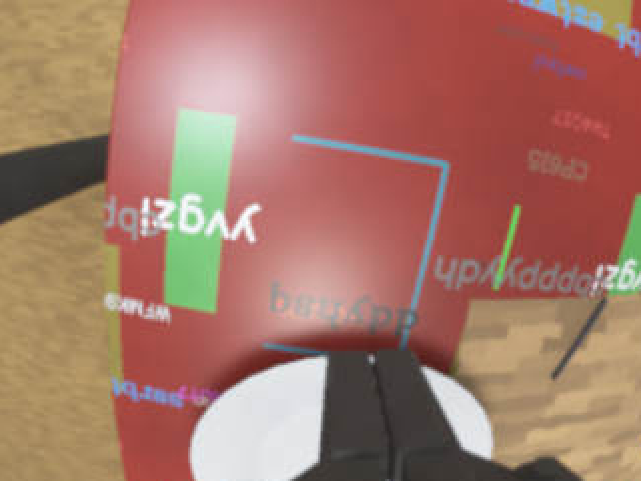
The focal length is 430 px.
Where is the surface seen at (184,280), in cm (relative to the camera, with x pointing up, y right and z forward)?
(-2.1, -6.9, 21.2)

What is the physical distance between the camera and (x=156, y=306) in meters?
0.217

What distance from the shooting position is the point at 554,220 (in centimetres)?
20.4

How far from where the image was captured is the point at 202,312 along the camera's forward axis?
0.218m

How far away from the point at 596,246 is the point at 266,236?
0.180 metres

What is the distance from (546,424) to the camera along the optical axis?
0.247 m

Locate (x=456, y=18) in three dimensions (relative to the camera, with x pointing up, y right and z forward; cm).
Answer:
(10.1, 6.3, 17.4)

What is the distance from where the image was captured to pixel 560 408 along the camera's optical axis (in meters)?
0.243

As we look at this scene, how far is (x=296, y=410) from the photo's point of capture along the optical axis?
231mm

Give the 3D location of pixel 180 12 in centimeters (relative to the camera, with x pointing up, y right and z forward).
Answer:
(10.3, -6.5, 17.3)

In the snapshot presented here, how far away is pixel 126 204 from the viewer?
0.657 ft

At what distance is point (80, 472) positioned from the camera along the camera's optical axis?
1131 mm

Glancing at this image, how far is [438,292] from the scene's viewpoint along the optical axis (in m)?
0.215
